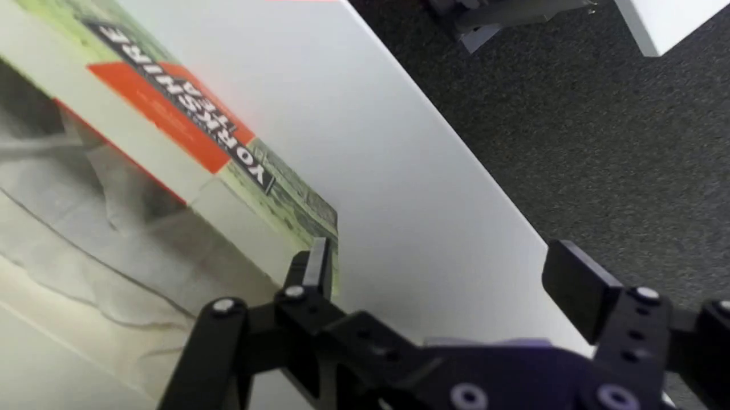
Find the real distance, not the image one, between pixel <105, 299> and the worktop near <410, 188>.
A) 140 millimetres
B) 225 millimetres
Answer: B)
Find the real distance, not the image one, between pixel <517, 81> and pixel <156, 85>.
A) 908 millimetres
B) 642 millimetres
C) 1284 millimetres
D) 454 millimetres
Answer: C)
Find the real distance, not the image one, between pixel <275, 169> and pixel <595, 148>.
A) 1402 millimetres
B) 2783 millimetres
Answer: A)
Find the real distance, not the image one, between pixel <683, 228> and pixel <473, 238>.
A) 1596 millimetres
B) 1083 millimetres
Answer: A)
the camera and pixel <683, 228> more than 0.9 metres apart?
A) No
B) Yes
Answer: B)
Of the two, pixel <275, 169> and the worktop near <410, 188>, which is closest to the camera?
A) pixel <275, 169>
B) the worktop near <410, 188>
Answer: A)
